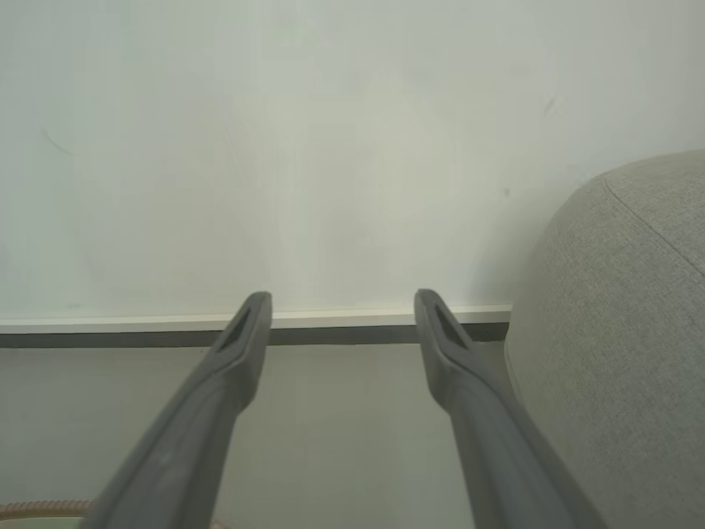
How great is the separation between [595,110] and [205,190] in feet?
1.420

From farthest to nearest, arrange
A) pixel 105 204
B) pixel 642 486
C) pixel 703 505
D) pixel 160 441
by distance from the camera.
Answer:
pixel 105 204 > pixel 642 486 > pixel 703 505 > pixel 160 441

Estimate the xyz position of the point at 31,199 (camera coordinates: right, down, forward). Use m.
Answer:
(-0.426, -0.087, 0.477)

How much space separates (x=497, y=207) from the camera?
16.76 inches

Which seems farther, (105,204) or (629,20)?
(105,204)

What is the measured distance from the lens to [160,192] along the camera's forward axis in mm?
458

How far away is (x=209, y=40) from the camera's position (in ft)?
1.192

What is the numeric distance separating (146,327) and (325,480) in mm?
386

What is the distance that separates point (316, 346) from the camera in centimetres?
58.0

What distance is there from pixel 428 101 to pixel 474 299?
0.267 metres

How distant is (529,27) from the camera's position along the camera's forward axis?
331 mm

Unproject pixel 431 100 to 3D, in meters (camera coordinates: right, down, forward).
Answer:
(0.079, -0.164, 0.372)

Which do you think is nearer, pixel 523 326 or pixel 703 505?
pixel 703 505

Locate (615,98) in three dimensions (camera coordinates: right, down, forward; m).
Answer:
(0.256, -0.162, 0.352)

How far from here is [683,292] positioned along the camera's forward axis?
7.05 inches

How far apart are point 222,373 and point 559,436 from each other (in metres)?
0.269

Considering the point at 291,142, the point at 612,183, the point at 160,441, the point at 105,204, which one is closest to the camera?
the point at 160,441

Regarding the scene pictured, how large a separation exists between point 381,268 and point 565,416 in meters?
0.288

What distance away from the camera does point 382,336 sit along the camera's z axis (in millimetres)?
559

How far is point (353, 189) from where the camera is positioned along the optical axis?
17.00 inches

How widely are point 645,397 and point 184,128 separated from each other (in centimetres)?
46.6

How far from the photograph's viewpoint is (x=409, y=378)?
0.507m

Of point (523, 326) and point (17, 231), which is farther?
point (17, 231)
